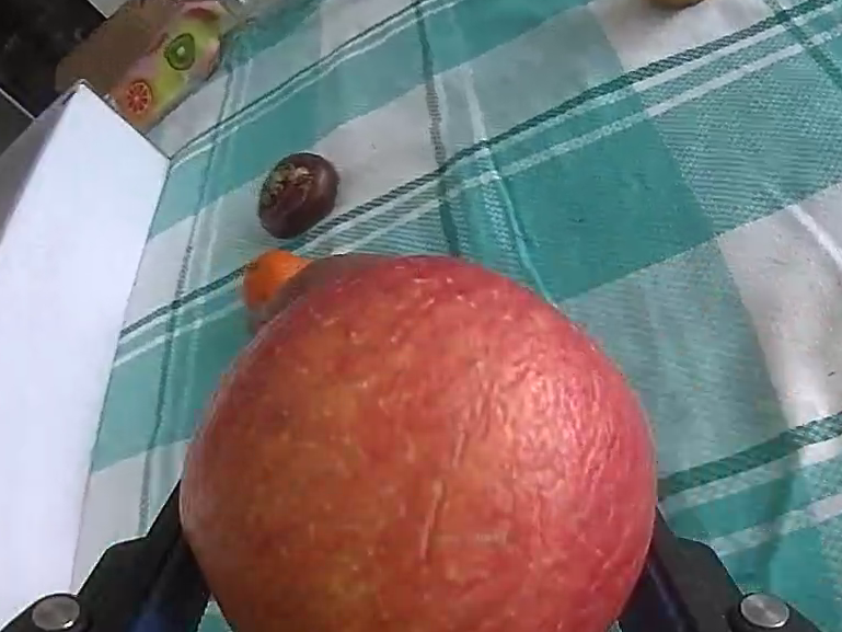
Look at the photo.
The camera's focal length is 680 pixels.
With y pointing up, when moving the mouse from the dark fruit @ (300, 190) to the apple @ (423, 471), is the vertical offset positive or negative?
negative
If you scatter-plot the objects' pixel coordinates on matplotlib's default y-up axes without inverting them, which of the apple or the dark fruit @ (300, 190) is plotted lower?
the dark fruit
